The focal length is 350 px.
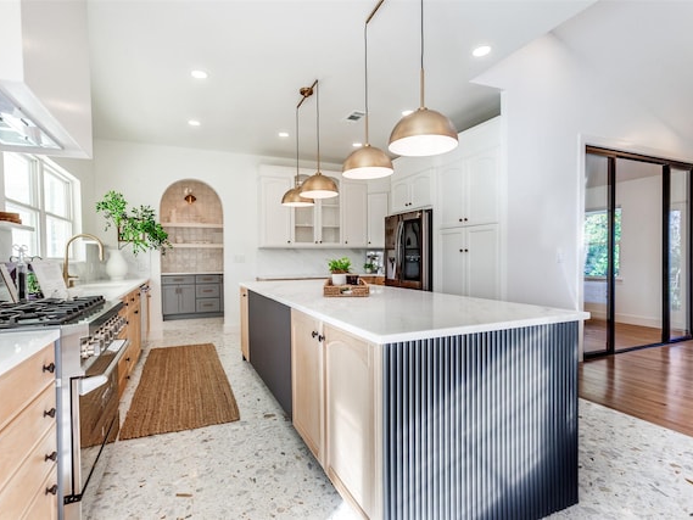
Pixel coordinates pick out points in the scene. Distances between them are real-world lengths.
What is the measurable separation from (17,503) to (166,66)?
306 cm

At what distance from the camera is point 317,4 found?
220 centimetres

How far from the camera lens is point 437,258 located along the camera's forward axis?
167 inches

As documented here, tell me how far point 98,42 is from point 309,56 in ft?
5.08

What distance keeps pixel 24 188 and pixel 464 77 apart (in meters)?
4.01

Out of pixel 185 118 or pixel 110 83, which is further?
pixel 185 118

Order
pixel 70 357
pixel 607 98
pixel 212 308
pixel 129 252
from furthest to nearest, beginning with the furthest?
pixel 212 308 > pixel 129 252 > pixel 607 98 > pixel 70 357

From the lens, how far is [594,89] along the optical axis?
3.83 metres

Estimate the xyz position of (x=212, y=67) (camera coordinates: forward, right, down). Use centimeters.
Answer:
(292, -114, -163)

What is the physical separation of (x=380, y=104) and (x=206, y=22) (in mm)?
1969

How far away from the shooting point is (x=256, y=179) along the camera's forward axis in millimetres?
5444

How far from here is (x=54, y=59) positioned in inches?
52.8

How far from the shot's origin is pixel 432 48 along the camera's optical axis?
274 cm

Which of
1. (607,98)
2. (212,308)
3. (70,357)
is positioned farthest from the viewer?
(212,308)

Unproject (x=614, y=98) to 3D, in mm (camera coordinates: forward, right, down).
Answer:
(3917, 2883, -1751)

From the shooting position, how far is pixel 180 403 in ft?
8.77

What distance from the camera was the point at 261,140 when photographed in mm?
4867

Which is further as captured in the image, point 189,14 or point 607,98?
point 607,98

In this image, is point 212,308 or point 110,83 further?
point 212,308

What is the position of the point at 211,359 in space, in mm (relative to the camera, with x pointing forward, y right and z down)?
(3799, -1497, 1099)

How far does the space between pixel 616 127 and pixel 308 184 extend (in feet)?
11.7

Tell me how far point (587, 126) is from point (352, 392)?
3972mm

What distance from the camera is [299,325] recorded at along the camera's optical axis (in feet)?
6.61
